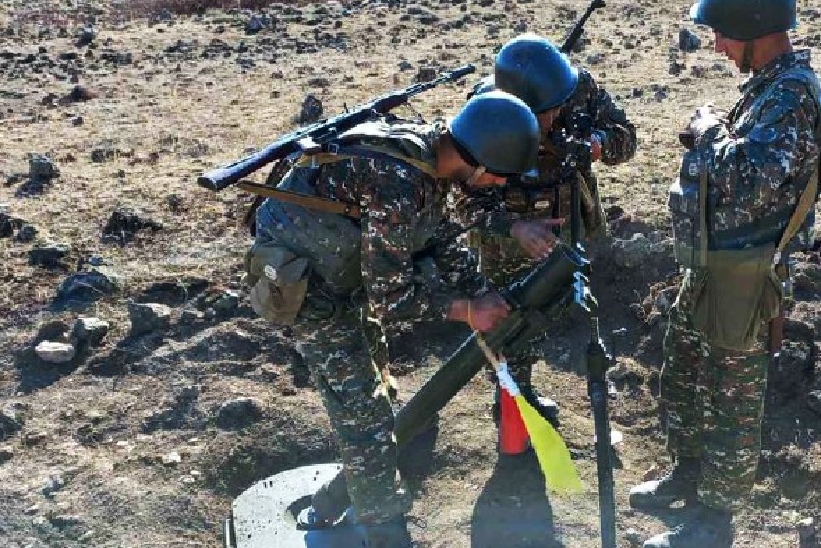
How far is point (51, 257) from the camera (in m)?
6.238
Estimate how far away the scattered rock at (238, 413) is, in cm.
475.4
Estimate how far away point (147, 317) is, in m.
5.434
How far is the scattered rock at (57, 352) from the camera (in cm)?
518.0
